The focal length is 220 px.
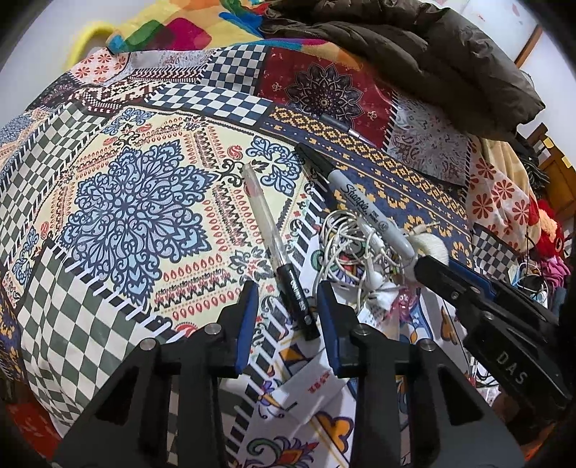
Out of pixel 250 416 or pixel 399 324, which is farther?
pixel 399 324

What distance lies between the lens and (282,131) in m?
0.195

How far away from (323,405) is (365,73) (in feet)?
1.236

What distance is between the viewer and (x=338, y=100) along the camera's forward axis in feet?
0.896

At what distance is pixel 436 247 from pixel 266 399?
144 millimetres

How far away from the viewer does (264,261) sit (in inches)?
5.34

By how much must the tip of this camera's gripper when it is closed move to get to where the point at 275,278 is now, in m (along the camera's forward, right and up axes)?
(0.002, -0.008, 0.006)

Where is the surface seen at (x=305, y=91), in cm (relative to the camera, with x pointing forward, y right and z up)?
(27.3, 2.5, 20.3)

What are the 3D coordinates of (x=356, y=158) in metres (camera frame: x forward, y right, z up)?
(0.203, 0.067, 0.072)

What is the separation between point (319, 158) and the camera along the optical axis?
6.69 inches

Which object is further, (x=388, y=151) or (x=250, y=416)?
(x=388, y=151)

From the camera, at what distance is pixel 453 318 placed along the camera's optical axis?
0.490 ft

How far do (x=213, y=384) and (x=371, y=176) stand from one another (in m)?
0.203

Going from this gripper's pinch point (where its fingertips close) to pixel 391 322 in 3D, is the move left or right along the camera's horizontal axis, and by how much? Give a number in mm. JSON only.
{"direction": "right", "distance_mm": 66}

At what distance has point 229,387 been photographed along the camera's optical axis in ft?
0.317

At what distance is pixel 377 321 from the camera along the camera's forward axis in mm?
121

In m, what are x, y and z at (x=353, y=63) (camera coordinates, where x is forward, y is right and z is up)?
(0.241, 0.094, 0.242)

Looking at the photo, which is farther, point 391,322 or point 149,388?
point 391,322

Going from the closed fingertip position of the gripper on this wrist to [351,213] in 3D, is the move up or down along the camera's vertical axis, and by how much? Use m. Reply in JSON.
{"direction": "up", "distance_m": 0.049}

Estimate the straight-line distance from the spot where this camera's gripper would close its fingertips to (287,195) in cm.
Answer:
6.9

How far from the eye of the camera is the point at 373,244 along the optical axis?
0.131m

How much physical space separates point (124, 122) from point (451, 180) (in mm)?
445

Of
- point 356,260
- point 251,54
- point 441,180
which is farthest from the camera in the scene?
point 441,180

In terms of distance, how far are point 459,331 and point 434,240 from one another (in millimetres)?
105

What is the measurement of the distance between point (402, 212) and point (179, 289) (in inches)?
7.50

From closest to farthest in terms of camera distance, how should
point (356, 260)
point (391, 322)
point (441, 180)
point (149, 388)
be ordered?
point (149, 388), point (391, 322), point (356, 260), point (441, 180)

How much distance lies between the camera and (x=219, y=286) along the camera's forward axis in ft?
0.401
